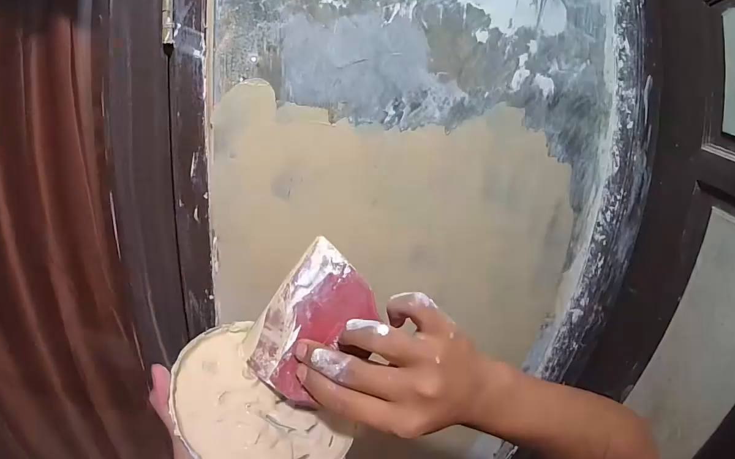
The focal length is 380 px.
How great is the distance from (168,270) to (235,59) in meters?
0.25

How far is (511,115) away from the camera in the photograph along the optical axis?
17.20 inches

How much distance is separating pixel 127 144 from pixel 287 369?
28.0 centimetres

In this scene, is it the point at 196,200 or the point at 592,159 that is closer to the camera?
the point at 196,200

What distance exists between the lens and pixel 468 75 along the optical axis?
0.40 m

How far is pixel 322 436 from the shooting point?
273 millimetres

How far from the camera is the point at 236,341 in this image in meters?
0.30

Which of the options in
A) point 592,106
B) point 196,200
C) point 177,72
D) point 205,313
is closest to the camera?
point 177,72

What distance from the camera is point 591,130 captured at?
0.48 meters

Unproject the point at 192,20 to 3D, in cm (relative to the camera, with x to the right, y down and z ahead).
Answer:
(-16.2, -20.5, 29.6)

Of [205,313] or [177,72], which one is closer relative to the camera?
[177,72]

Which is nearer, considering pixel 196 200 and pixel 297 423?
pixel 297 423

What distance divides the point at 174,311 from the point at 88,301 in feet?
1.16

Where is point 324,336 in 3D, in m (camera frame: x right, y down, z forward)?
(-0.029, 0.078, 0.267)

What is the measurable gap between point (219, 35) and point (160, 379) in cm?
31.4

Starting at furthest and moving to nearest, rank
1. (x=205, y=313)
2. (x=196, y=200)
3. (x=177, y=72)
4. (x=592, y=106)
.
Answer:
(x=592, y=106) > (x=205, y=313) > (x=196, y=200) > (x=177, y=72)

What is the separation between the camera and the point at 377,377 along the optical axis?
0.724 ft

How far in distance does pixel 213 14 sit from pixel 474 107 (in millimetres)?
304

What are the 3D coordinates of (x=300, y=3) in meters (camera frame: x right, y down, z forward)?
(-0.056, -0.222, 0.319)

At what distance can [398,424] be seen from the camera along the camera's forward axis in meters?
0.21

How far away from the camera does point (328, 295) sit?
282 millimetres

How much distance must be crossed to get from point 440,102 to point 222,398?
14.28 inches

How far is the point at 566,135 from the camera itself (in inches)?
18.68
